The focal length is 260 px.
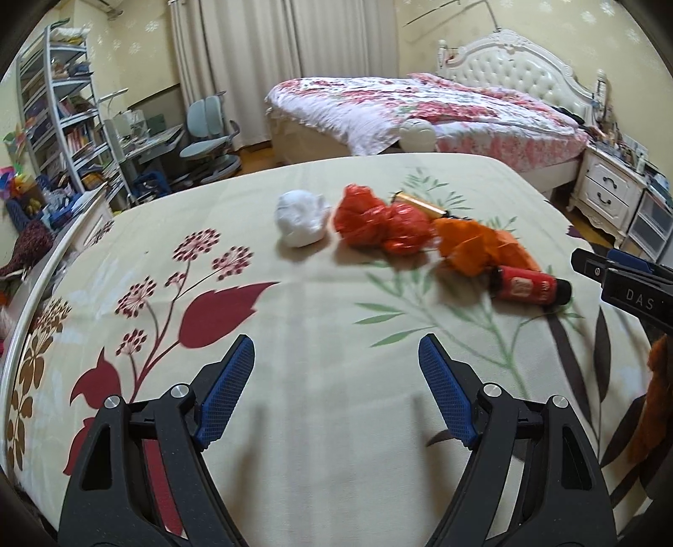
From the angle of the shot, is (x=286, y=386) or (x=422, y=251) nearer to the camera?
(x=286, y=386)

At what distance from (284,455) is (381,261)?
14.8 cm

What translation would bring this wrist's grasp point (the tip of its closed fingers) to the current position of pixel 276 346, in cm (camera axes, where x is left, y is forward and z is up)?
(3.7, 2.1, -1.1)

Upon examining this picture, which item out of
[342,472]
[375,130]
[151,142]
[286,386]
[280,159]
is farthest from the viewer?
[280,159]

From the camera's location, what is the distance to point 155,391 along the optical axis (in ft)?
0.42

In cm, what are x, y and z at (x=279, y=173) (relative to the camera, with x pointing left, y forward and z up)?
(8.2, 34.7, 14.1)

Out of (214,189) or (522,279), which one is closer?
(522,279)

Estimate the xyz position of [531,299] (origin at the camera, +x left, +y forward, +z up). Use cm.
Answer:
(-13.4, 14.2, -1.9)

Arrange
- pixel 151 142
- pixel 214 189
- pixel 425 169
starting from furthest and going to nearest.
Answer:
1. pixel 151 142
2. pixel 214 189
3. pixel 425 169

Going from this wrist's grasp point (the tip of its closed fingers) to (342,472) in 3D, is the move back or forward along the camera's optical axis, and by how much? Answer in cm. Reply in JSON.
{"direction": "back", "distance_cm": 3.4}

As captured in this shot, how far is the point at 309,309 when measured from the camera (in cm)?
17.0

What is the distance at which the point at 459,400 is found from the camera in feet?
0.23

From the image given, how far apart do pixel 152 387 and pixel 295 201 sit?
0.18 m

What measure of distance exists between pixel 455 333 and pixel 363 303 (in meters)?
0.06

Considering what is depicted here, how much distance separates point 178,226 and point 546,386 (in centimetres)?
38.9

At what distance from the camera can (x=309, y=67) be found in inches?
82.79

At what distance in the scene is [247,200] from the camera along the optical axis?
0.978 ft

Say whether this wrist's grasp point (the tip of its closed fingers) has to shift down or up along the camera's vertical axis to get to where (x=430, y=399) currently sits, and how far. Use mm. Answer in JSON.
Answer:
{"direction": "down", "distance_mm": 32}

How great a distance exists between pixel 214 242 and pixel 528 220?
1.096 feet

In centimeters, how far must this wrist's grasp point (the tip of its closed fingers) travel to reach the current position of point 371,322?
3.5

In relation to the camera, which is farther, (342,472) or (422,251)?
(422,251)

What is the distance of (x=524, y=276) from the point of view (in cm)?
14.1

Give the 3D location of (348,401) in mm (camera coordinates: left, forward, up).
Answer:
(-6, 123, -67)

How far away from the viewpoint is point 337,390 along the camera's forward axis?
12.8 cm

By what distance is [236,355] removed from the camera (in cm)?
9.7

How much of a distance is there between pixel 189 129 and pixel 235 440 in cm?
258.9

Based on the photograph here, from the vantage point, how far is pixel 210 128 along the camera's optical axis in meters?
1.88
